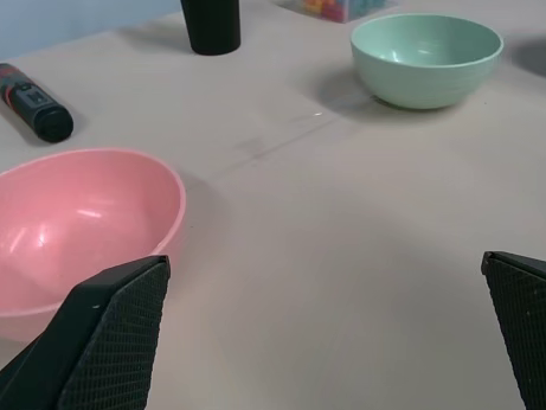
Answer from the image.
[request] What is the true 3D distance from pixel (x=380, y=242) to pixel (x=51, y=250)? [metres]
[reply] 0.208
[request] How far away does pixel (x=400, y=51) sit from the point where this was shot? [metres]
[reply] 0.471
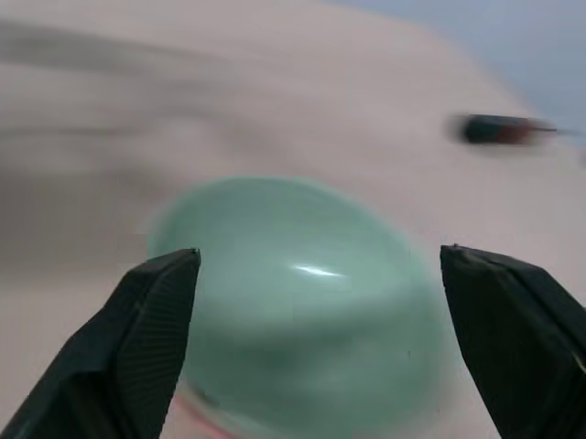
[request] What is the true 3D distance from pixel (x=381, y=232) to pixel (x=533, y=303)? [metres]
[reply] 0.165
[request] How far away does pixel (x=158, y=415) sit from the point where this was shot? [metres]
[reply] 0.074
